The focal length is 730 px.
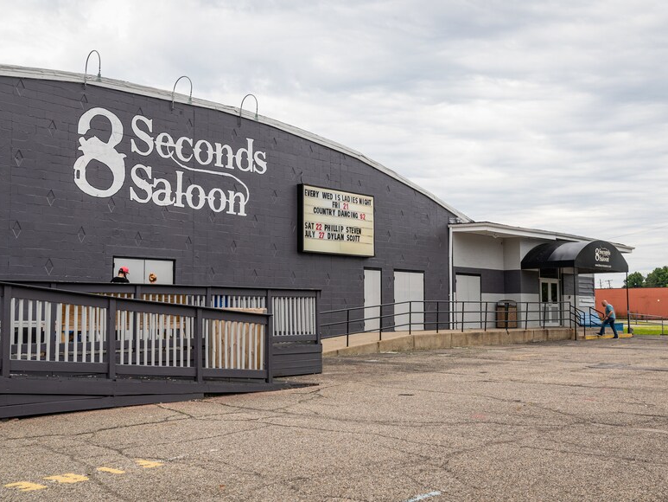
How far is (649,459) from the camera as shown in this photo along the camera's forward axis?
695 cm

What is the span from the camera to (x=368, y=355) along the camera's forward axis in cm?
2079

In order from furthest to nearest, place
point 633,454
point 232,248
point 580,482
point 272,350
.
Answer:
point 232,248
point 272,350
point 633,454
point 580,482

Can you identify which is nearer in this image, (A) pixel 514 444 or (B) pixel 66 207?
(A) pixel 514 444

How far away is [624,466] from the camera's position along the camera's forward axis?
21.8 feet

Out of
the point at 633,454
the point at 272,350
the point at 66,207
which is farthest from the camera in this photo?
the point at 66,207

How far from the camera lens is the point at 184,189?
2065cm

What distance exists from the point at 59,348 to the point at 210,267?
1079cm

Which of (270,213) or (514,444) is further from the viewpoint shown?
(270,213)

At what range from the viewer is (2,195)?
55.9ft

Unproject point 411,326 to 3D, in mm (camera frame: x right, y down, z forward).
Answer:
(2967, 2883, 27746)

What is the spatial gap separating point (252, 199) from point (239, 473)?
16.3m

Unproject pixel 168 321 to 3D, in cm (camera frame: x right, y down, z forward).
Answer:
(-258, 110, 1150)

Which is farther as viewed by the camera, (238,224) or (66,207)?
(238,224)

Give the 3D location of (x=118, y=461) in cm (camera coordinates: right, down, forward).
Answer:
(-203, 199, 697)

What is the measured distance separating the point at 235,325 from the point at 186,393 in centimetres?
153

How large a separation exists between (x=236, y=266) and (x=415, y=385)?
9.70 meters

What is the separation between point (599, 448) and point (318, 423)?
133 inches

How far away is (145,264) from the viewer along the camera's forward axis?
775 inches

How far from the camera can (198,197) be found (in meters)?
20.9

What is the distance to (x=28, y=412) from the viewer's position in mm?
9627

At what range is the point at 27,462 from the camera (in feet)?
22.9

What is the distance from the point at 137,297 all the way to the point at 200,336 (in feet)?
5.98
